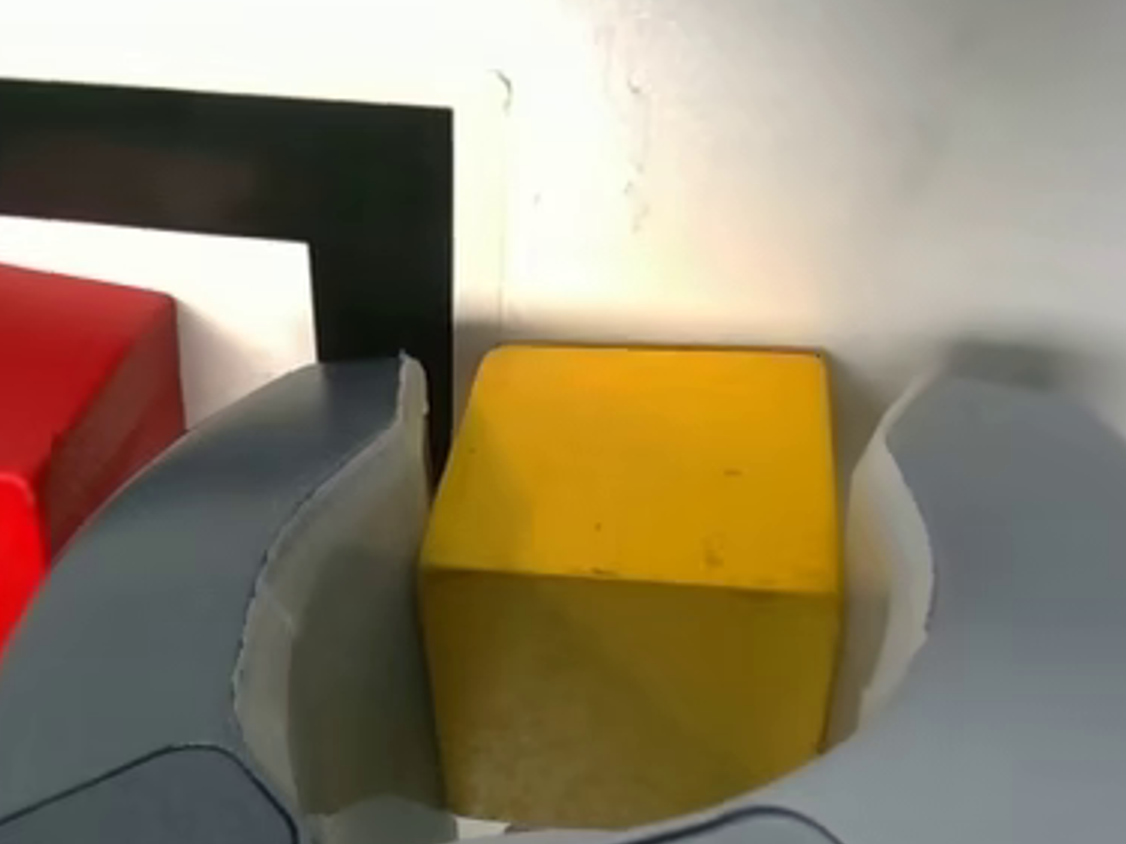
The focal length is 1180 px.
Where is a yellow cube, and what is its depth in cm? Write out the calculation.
Pixel: (632, 551)
Edge pixels: (421, 585), (839, 585)
Size in pixels = 839 - 421 = 418 px
True size ≈ 3.9 cm
Distance from the camera = focal length * true size / size in pixels = 1180 * 3.9 / 418 = 11.0 cm
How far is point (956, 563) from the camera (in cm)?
7.9
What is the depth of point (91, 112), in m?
0.140
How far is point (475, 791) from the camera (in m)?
0.129
